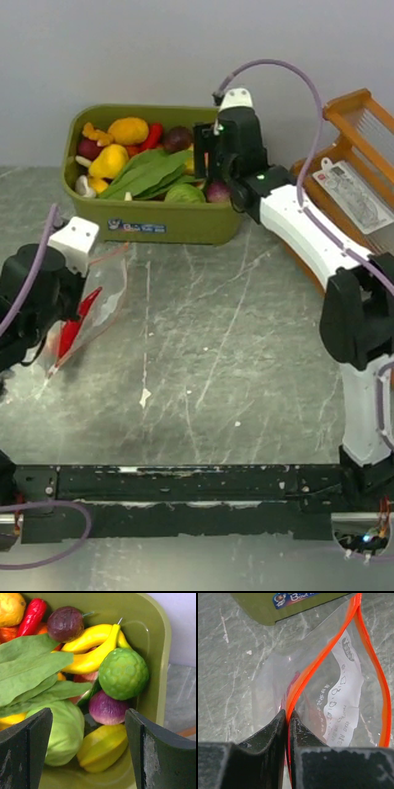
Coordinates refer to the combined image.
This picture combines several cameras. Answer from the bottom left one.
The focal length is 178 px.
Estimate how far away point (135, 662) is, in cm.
23.4
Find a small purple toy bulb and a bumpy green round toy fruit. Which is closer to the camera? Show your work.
Small purple toy bulb: at (107, 708), depth ≈ 27.0 cm
Bumpy green round toy fruit: at (123, 673), depth ≈ 23.0 cm
Comparison: 23.0 < 27.0
Closer to the camera: bumpy green round toy fruit
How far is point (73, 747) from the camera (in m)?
0.24
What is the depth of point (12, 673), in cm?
24.1
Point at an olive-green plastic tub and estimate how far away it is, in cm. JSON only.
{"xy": [159, 666], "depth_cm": 21.1}
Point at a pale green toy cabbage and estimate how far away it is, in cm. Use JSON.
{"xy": [65, 729], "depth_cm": 23.8}
